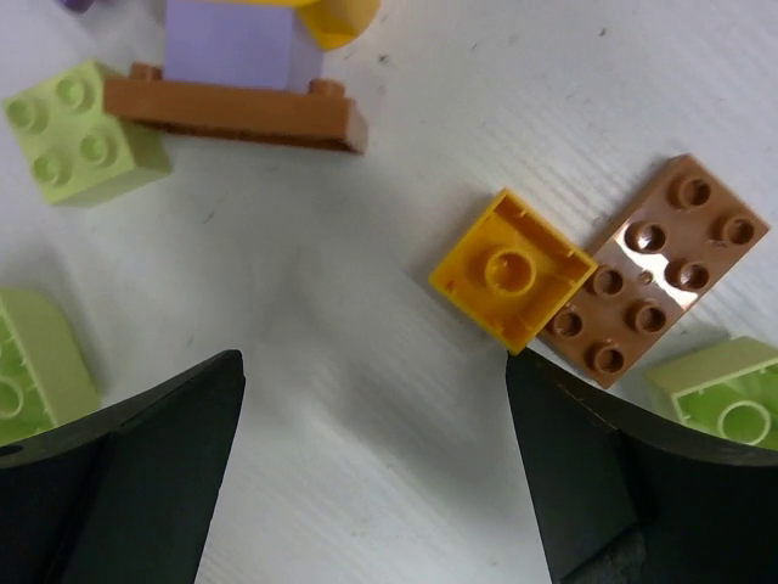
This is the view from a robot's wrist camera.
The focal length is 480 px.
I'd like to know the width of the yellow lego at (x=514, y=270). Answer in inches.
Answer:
1.2 inches
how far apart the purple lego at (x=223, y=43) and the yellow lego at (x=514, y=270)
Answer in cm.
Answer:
9.2 centimetres
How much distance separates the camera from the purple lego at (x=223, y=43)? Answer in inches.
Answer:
4.5 inches
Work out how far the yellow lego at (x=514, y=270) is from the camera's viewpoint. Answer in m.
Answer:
0.128 metres
